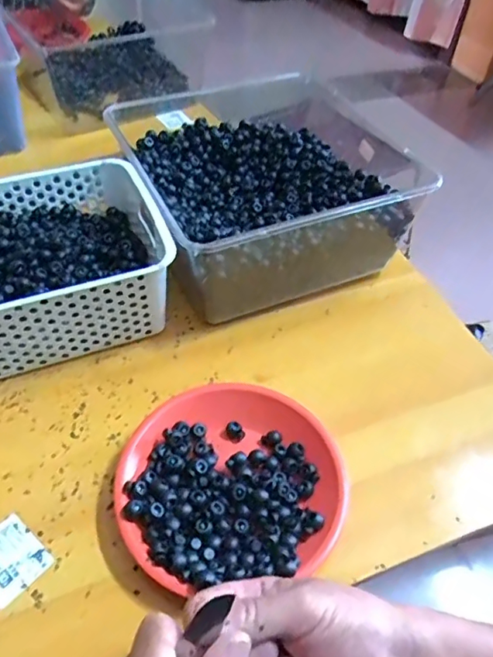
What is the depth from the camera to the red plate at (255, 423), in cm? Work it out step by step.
Edges: (113, 489), (348, 489)
True size across the line of sight ~ 20.8 cm
Apparent size = 348 - 113 = 235 px
Focal length ~ 520 px
Depth = focal length * true size / apparent size = 520 * 20.8 / 235 = 46.0 cm
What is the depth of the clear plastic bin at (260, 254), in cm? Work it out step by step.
Edges: (174, 265), (441, 180)
True size across the line of sight ~ 34.4 cm
Apparent size = sqrt((441 - 174)**2 + (265 - 180)**2) = 280 px
Depth = focal length * true size / apparent size = 520 * 34.4 / 280 = 63.9 cm
